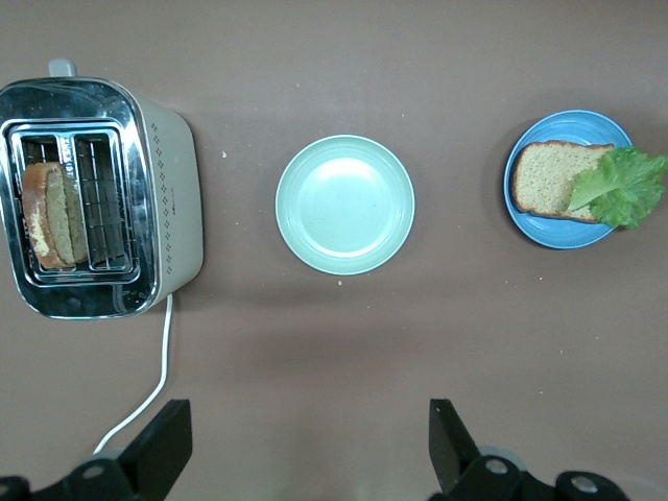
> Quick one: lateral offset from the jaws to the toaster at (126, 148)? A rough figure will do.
Estimate: 8 inches to the left.
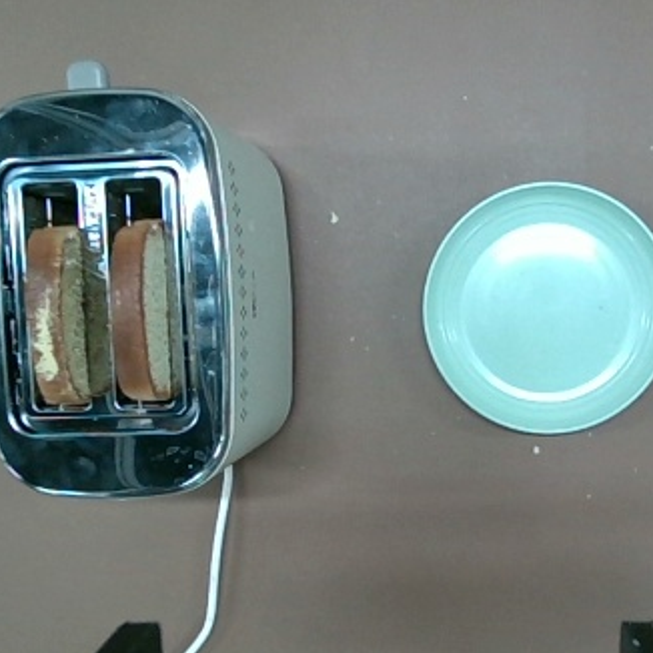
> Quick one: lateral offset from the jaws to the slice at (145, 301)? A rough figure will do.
Estimate: 6 inches to the left.
